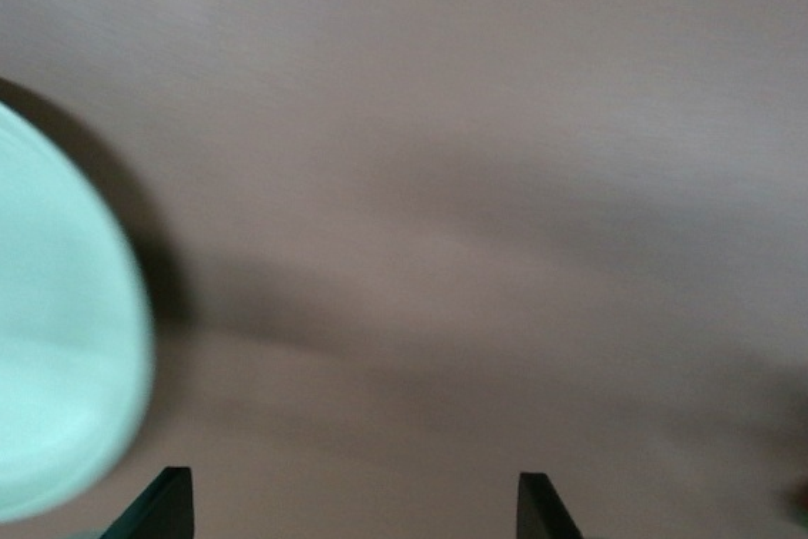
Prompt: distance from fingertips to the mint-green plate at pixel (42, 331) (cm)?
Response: 16.5 cm

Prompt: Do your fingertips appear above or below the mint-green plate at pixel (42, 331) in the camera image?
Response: below

